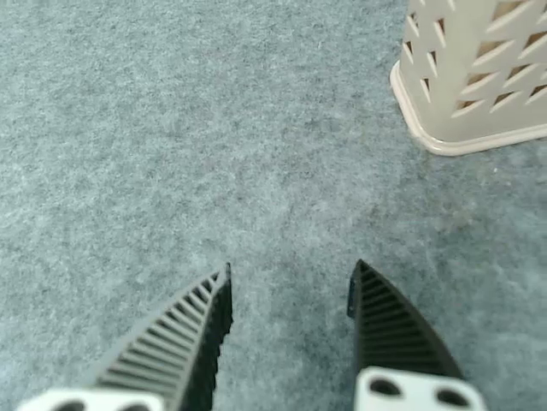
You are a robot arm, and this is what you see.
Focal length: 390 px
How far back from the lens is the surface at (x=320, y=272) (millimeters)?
164 mm
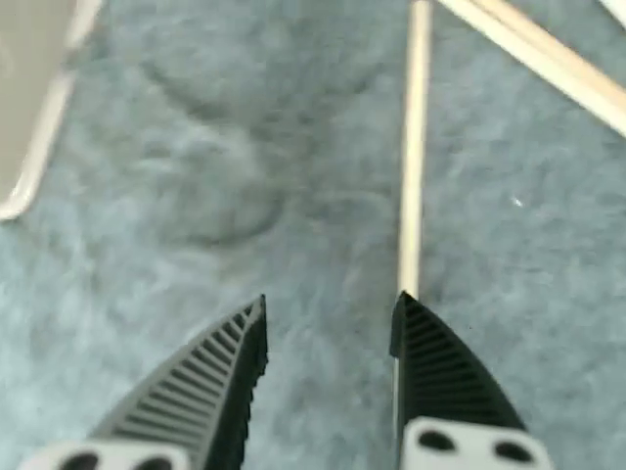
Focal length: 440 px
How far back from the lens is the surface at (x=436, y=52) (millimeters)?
152 mm
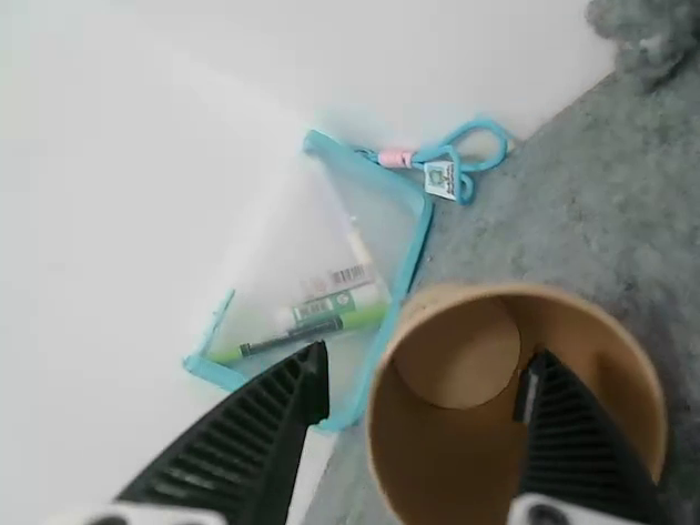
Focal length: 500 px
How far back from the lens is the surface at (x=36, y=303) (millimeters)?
329 mm
